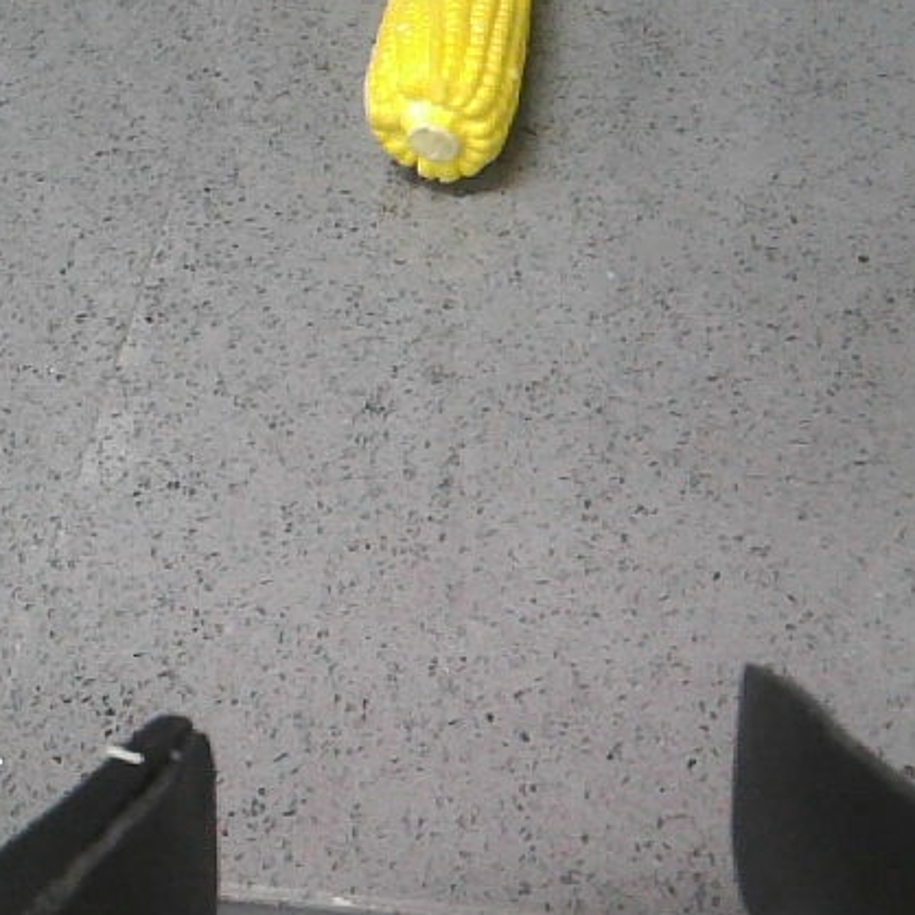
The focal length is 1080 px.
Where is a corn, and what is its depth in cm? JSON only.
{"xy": [445, 75], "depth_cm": 35.2}
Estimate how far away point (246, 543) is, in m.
0.31
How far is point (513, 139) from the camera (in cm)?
39.6
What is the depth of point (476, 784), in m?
0.27
